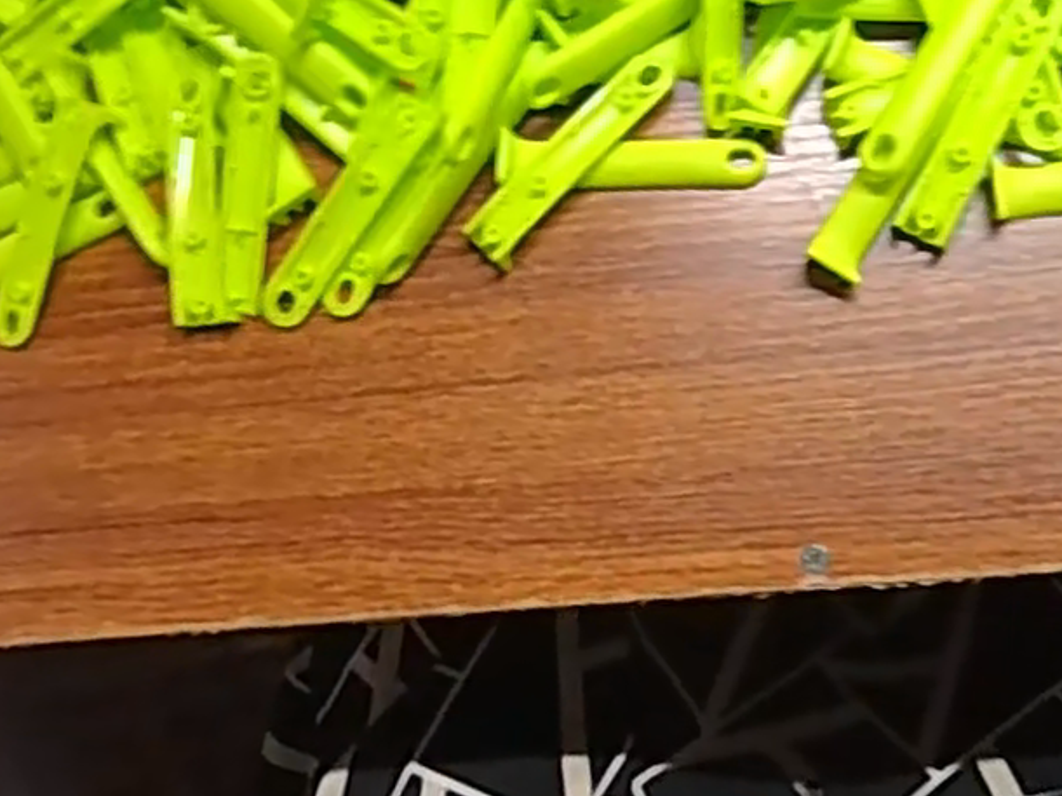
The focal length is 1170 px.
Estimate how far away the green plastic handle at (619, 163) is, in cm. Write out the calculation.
Edges: (494, 161), (767, 168)
True size: about 7.9 cm
Size in pixels = sqrt((767 - 494)^2 + (168 - 161)^2) = 273 px
Distance = focal length * true size / size in pixels = 1170 * 7.9 / 273 = 33.9 cm
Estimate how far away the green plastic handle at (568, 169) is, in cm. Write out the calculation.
Edges: (668, 55), (481, 254)
True size: about 7.9 cm
Size in pixels = sqrt((668 - 481)^2 + (254 - 55)^2) = 273 px
Distance = focal length * true size / size in pixels = 1170 * 7.9 / 273 = 33.9 cm
